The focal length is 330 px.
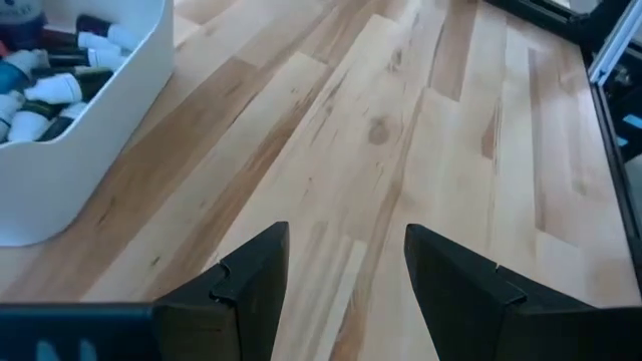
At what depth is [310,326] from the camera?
0.190 meters

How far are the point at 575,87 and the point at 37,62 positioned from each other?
0.611 m

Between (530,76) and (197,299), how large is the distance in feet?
1.705

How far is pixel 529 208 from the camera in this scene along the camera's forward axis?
0.295 metres

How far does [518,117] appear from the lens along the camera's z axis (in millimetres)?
376

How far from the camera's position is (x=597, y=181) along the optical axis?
348mm

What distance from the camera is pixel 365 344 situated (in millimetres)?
193

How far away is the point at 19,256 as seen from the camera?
0.171 meters

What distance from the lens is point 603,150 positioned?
1.263 ft

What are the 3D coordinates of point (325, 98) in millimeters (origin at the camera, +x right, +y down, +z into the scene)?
(2, -80, 305)

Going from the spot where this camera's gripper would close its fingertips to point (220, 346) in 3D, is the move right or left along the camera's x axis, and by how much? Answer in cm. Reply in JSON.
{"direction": "left", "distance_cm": 2.6}

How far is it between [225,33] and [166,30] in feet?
0.335

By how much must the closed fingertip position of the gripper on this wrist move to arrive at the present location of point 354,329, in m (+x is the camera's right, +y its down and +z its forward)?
(0.009, 0.070, 0.087)

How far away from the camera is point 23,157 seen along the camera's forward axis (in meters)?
0.145

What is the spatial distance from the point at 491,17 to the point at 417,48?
0.219m

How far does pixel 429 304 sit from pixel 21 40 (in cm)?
30.9

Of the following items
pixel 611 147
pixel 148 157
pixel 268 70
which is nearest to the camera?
pixel 148 157

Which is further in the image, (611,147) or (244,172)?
(611,147)

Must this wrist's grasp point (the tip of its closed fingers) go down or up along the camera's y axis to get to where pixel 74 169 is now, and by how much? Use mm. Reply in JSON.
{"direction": "up", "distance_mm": 26}

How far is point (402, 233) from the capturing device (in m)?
0.244

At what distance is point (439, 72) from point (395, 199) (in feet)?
0.681

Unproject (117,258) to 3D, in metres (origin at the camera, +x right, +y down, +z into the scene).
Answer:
(-0.117, 0.043, 0.184)

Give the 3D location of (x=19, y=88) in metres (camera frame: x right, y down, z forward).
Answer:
(-0.196, -0.061, 0.207)

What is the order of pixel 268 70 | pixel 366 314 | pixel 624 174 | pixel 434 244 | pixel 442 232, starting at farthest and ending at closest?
pixel 624 174 > pixel 268 70 > pixel 442 232 > pixel 366 314 > pixel 434 244

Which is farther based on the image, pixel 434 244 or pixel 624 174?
pixel 624 174

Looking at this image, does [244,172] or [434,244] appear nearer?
[434,244]

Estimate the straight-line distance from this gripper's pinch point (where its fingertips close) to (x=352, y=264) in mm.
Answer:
116
